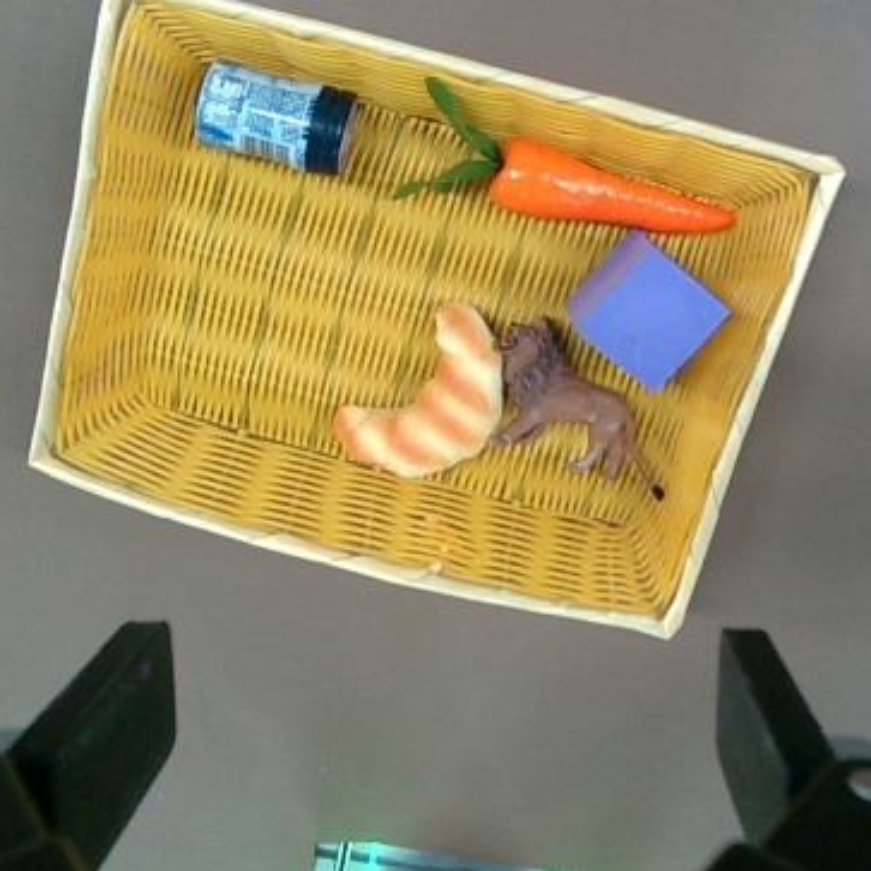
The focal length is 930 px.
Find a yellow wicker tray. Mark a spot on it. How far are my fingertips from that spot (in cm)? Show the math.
Where the fingertips would meet: pixel (456, 649), depth ≈ 16.4 cm
Yellow wicker tray: pixel (140, 329), depth ≈ 56.0 cm
Forward = object depth − fingertip depth = 56.0 − 16.4 = 39.6 cm
Right of the fingertips ≈ -21.7 cm
Down from the fingertips ≈ -4.8 cm
Total distance = √(forward² + right² + down²) = √(39.6² + (-21.7)² + (-4.8)²) = 45.4 cm
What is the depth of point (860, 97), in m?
0.535
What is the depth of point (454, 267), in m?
0.555
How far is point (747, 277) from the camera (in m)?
0.531
